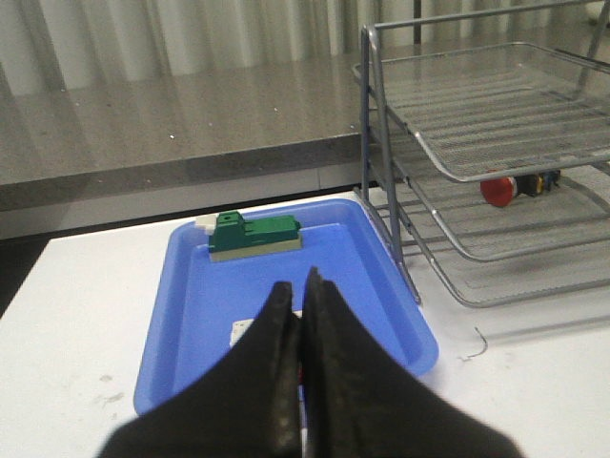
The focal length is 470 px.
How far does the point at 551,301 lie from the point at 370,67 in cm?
31.4

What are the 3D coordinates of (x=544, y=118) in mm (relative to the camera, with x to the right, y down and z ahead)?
(248, -92, 490)

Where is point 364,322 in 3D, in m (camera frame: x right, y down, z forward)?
(0.059, 0.114, 0.469)

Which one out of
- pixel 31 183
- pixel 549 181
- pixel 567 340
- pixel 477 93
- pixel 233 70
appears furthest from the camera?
pixel 233 70

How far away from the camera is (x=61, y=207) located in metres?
0.685

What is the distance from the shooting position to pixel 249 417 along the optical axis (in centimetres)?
6.3

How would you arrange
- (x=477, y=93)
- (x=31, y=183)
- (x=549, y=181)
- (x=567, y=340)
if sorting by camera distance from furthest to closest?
(x=31, y=183) > (x=477, y=93) > (x=549, y=181) > (x=567, y=340)

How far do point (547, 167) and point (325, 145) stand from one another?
353mm

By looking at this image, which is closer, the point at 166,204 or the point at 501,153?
the point at 501,153

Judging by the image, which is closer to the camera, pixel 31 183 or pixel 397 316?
pixel 397 316

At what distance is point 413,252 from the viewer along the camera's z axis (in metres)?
0.569

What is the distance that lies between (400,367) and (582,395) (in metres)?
0.379

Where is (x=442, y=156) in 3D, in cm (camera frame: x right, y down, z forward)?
(12.8, -4.8, 43.6)

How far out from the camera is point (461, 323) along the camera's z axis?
1.504 ft

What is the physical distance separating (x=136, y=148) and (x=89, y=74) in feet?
1.861

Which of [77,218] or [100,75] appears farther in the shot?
[100,75]

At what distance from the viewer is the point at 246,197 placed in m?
0.723

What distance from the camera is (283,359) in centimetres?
8.6

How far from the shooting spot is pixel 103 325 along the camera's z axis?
0.512 metres

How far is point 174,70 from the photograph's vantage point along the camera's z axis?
46.31 inches

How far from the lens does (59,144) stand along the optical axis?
0.785 meters

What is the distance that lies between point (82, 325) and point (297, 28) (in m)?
0.906

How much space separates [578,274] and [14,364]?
587 mm
